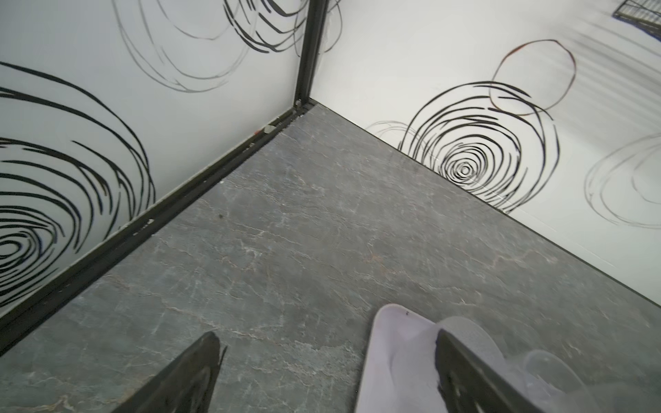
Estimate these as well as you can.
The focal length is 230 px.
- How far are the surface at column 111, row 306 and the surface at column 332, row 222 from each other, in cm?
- 27.6 cm or so.
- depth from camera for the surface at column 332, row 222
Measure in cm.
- 37.4 cm from the camera.
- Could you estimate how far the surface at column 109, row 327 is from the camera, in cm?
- About 22.4 cm from the camera.
